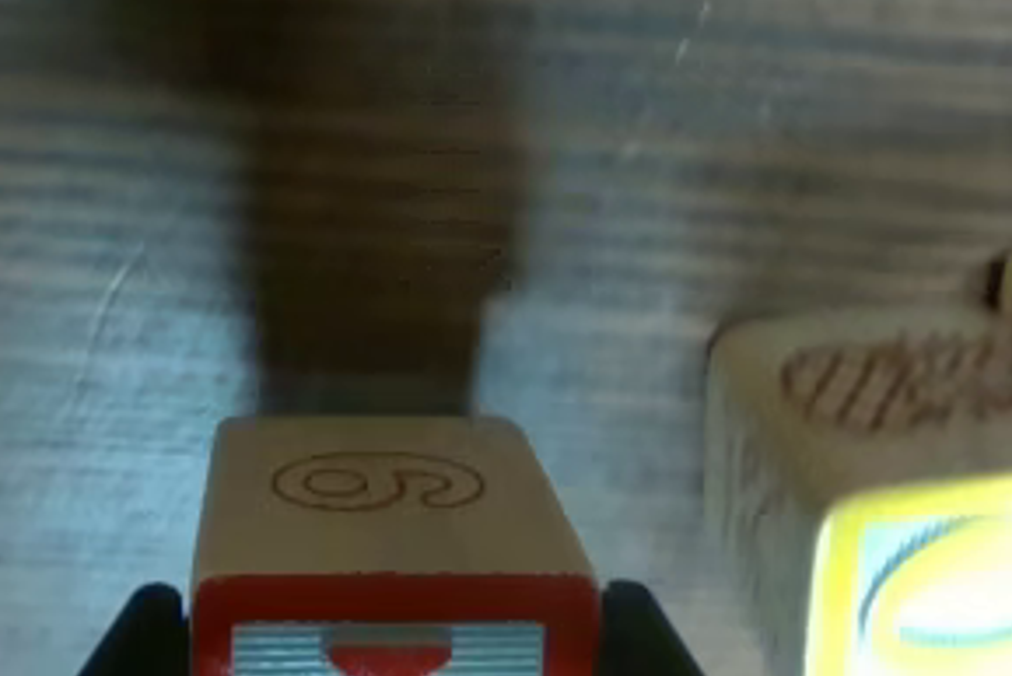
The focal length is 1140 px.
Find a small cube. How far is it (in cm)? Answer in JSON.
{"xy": [393, 621], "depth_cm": 7.7}
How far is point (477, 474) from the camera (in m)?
0.097
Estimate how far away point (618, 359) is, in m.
0.123
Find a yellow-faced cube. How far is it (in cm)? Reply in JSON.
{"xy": [922, 481], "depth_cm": 9.7}
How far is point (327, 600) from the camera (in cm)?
7.7
